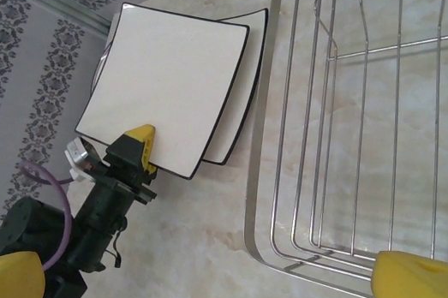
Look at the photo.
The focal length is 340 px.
> In normalised coordinates running from -1 at the left edge to +1 at the right edge, is the dish rack @ (364, 158)'s horizontal coordinate positive or negative?
A) negative
B) positive
B
> Which way should the dish rack @ (364, 158) be pushed to move it toward the middle of the photo, right or left?
A) right
B) left
B
